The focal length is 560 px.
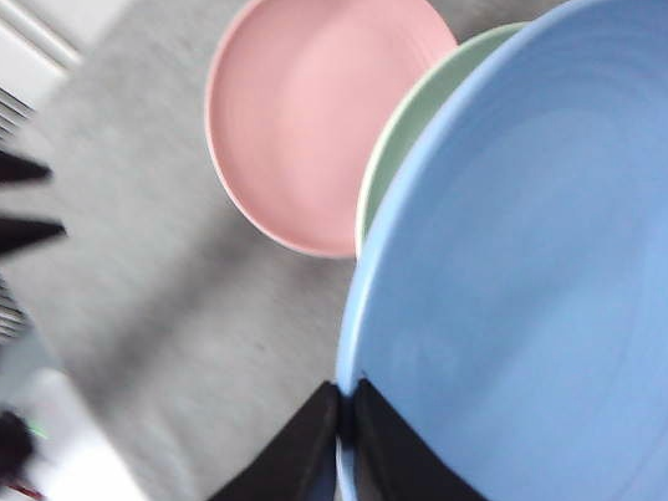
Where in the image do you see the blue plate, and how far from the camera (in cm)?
(557,281), 17.8 cm

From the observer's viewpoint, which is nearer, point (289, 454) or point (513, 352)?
point (289, 454)

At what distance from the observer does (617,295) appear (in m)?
0.194

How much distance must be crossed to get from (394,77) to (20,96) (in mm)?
1233

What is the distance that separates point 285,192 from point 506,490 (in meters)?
0.284

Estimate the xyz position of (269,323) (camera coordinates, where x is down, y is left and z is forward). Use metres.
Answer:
(0.063, 0.055, 0.476)

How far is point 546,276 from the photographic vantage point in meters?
0.174

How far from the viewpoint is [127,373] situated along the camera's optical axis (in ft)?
1.701

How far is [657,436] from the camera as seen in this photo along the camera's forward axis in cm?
20.2

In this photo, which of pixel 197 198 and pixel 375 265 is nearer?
pixel 375 265

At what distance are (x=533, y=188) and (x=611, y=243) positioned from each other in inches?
1.84

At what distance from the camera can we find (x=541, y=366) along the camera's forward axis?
18.3 cm

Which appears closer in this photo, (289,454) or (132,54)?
(289,454)

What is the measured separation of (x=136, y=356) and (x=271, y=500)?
48.3 cm

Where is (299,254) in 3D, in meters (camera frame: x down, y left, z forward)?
(0.003, 0.030, 0.489)

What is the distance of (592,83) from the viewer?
152 mm

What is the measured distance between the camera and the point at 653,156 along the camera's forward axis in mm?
179

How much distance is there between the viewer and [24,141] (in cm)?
71.6
